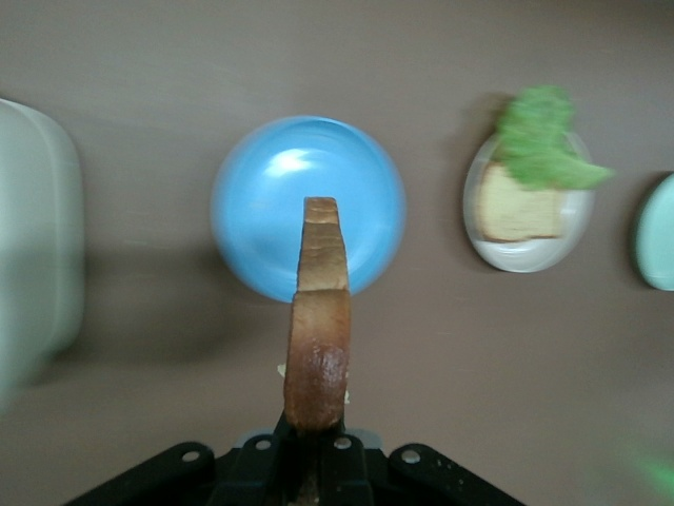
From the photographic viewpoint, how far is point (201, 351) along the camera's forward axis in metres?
0.448

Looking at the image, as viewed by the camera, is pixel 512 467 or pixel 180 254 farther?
pixel 512 467

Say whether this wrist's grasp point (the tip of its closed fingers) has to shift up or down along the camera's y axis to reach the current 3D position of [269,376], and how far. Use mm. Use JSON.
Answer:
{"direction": "down", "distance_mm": 79}

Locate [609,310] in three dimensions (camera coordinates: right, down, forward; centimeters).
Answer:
(43.7, 8.6, 65.8)

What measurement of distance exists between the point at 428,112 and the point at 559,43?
215 mm

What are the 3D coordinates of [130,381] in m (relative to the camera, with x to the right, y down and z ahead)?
(-0.223, 0.131, 0.429)

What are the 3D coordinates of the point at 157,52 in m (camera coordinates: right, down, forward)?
(-0.172, -0.192, 0.380)

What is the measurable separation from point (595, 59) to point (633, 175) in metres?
0.187

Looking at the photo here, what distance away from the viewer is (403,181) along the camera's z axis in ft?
1.614

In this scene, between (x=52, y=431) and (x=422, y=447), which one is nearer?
(x=422, y=447)

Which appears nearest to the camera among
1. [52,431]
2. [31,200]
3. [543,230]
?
[31,200]

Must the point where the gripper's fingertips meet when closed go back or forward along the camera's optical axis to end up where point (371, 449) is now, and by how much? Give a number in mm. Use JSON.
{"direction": "back", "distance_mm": 41}

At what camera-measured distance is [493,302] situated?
1.885 feet

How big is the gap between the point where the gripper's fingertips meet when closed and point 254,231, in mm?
294

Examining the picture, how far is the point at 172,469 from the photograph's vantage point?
104 millimetres

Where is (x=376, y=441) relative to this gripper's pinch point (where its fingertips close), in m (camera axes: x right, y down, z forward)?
(0.052, 0.150, 0.305)

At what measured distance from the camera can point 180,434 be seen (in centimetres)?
45.9

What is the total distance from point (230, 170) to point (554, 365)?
22.29 inches

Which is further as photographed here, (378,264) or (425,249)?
(425,249)

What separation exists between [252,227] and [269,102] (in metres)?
0.130

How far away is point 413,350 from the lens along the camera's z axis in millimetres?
545

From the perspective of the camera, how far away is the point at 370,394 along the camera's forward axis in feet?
1.758

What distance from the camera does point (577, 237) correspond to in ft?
1.973

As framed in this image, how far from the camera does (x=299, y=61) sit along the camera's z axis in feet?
1.393

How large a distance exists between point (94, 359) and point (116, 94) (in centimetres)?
26.2

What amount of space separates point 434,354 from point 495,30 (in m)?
0.420

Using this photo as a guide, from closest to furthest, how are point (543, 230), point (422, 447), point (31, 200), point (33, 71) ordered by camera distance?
point (422, 447) → point (31, 200) → point (33, 71) → point (543, 230)
